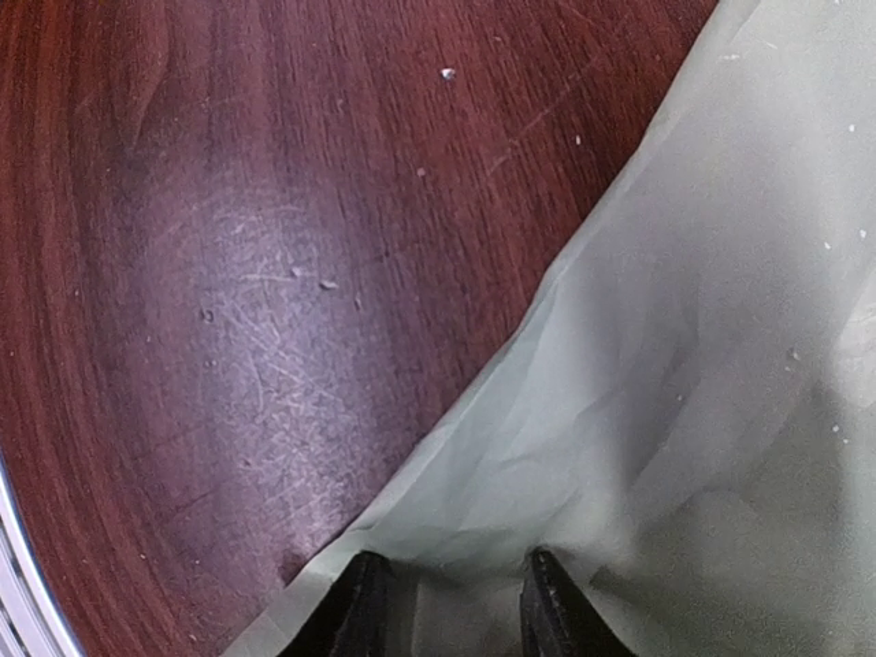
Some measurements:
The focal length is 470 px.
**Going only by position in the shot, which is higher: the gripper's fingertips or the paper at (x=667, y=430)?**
In the shot, the paper at (x=667, y=430) appears higher than the gripper's fingertips.

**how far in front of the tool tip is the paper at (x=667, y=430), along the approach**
Something like 10 mm.

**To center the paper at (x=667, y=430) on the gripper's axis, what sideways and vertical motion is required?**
You'd move 45 mm to the right and 31 mm up.

